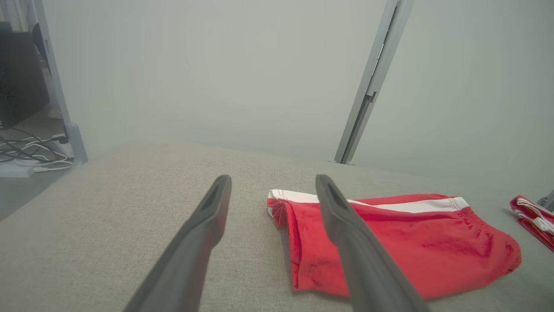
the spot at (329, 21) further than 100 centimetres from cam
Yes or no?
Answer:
no
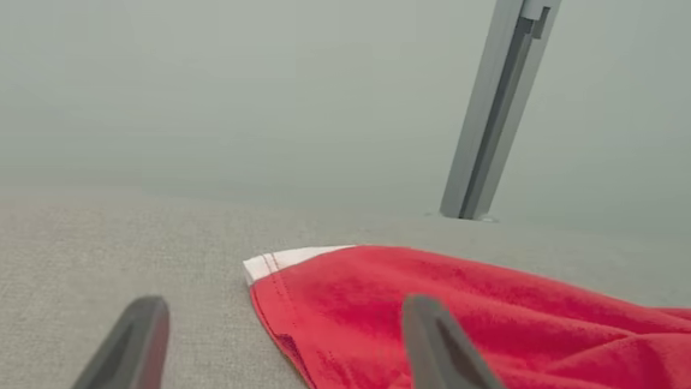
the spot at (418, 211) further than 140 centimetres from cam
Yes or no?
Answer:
no
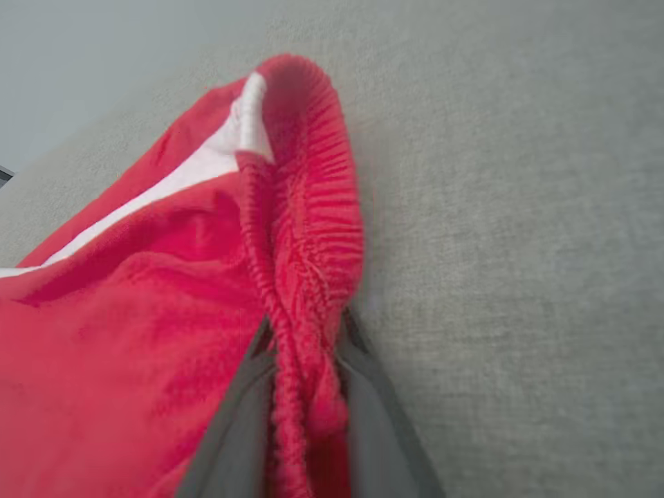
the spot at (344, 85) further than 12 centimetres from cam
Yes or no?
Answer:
yes
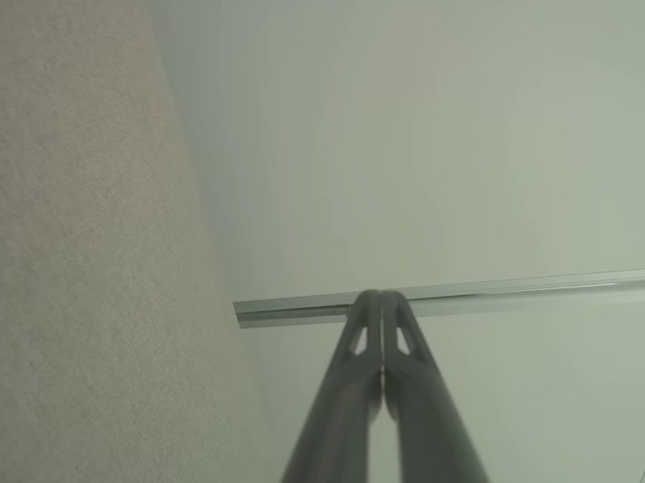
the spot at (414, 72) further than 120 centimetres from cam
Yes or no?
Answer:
no
